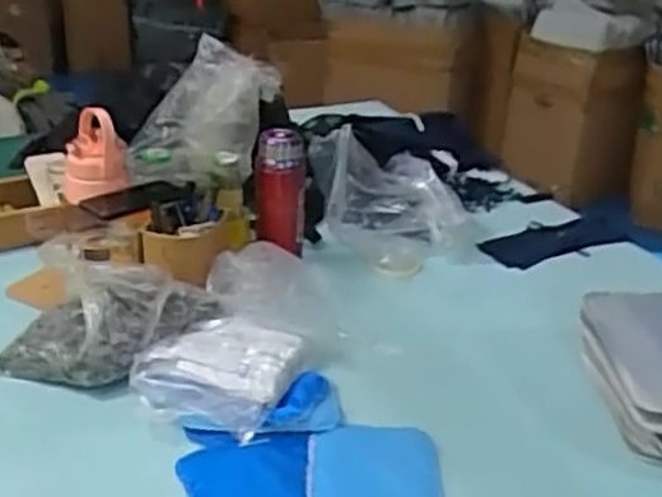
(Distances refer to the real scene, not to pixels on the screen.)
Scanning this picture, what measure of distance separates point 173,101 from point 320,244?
0.41 metres

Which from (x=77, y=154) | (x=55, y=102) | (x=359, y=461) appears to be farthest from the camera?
(x=55, y=102)

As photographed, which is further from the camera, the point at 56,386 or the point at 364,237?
the point at 364,237

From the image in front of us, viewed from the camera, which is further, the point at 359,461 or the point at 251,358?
the point at 251,358

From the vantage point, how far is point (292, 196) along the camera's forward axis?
4.172 ft

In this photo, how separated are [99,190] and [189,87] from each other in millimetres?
366

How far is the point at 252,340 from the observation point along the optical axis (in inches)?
43.06

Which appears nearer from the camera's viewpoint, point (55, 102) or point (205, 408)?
point (205, 408)

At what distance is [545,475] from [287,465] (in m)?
0.32

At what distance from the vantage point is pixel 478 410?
1.09m

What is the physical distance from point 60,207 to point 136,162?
0.16 m

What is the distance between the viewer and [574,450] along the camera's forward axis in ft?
3.37

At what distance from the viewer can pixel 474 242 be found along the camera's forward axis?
1.41 m

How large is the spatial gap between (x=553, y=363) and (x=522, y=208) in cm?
52.6

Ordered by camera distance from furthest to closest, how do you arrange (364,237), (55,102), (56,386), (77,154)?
(55,102)
(364,237)
(77,154)
(56,386)

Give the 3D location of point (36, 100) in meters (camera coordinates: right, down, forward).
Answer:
(-0.733, -0.369, 2.063)

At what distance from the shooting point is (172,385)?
3.268 feet

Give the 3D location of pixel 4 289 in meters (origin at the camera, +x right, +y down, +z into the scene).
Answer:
(-0.483, 0.061, 1.226)

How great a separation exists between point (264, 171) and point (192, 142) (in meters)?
0.31

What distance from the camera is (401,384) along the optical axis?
1142 mm

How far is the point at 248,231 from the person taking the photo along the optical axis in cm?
144.0

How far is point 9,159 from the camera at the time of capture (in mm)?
1587

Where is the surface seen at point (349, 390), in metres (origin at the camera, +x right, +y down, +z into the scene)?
(0.025, 0.190, 1.118)
